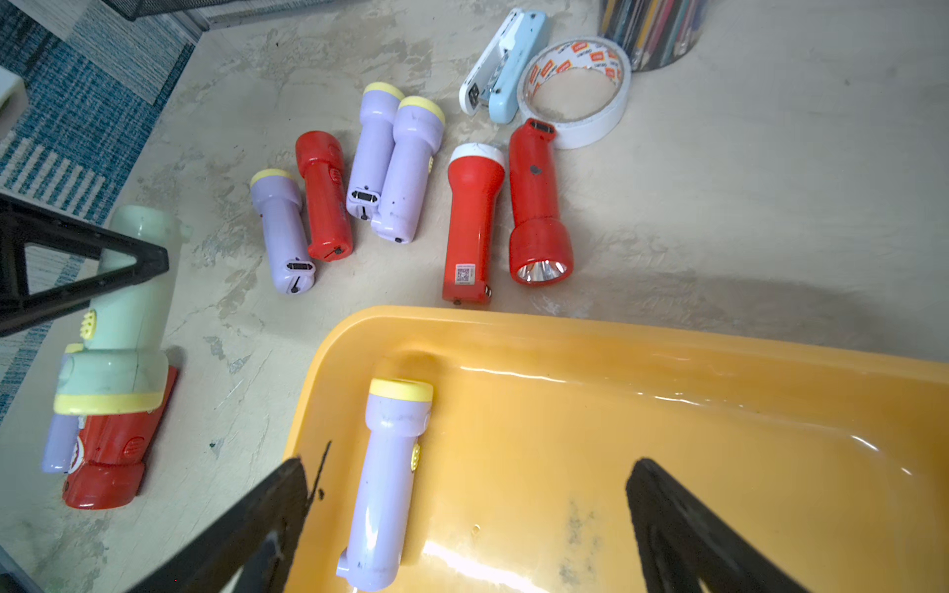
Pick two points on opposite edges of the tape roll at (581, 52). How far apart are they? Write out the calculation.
True span ≈ 9.5 cm
Edges: (538, 53), (617, 123)
Span in the image = √((617 - 538)² + (123 - 53)²) = 106 px
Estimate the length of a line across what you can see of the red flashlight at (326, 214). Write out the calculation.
True span ≈ 12.6 cm
Edges: (316, 130), (332, 260)
Span in the image = √((332 - 316)² + (260 - 130)²) = 131 px
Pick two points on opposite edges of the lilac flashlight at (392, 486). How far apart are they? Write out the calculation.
True span ≈ 3.5 cm
Edges: (360, 480), (411, 490)
Span in the image = √((411 - 360)² + (490 - 480)²) = 52 px
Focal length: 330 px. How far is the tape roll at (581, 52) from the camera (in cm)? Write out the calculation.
Distance from the camera = focal length · true span / span in the image = 330 · 9.5 / 106 = 29.6 cm
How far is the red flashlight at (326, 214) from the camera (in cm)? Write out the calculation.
Distance from the camera = focal length · true span / span in the image = 330 · 12.6 / 131 = 31.7 cm
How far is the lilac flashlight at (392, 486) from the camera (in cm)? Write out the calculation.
Distance from the camera = focal length · true span / span in the image = 330 · 3.5 / 52 = 22.2 cm
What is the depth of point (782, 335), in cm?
20.8
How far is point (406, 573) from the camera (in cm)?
23.2
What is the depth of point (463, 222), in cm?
26.5
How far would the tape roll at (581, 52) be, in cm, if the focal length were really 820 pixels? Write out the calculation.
Distance from the camera = focal length · true span / span in the image = 820 · 9.5 / 106 = 73.5 cm
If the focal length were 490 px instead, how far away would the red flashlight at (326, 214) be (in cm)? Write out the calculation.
Distance from the camera = focal length · true span / span in the image = 490 · 12.6 / 131 = 47.1 cm
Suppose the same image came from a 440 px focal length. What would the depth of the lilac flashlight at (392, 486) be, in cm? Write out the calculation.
Distance from the camera = focal length · true span / span in the image = 440 · 3.5 / 52 = 29.6 cm
